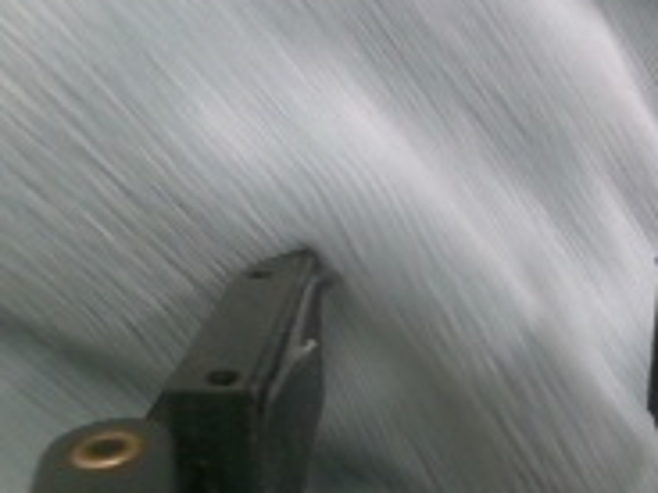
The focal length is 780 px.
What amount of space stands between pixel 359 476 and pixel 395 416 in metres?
0.02

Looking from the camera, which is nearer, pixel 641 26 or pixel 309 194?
pixel 309 194

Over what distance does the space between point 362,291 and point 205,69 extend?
4.4 cm

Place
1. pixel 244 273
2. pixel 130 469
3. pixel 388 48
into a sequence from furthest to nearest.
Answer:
pixel 388 48
pixel 244 273
pixel 130 469

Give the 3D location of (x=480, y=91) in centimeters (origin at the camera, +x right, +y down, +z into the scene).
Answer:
(3.1, -3.2, 15.8)

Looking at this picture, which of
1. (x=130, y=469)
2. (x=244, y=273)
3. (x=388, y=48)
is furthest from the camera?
(x=388, y=48)

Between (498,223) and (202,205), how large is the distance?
0.06 meters

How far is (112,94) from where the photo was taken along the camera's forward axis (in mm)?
121

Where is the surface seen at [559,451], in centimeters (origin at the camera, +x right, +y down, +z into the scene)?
(3.8, 3.3, 12.2)

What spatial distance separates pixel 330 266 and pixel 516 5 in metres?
0.08

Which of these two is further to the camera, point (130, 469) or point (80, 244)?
point (80, 244)

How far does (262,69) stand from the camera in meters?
0.13

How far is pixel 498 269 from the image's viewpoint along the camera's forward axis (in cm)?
12.8

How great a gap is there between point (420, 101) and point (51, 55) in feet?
0.22

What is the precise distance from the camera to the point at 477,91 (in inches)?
6.19

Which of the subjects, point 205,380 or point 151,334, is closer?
point 205,380

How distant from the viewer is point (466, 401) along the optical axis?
121 millimetres

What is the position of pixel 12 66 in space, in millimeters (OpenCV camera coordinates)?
(-46, -26, 120)

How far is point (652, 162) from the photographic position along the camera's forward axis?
0.570ft

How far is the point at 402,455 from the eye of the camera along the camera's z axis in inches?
5.39

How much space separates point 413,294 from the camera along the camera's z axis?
0.395 ft

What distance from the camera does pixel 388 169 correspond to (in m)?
0.13
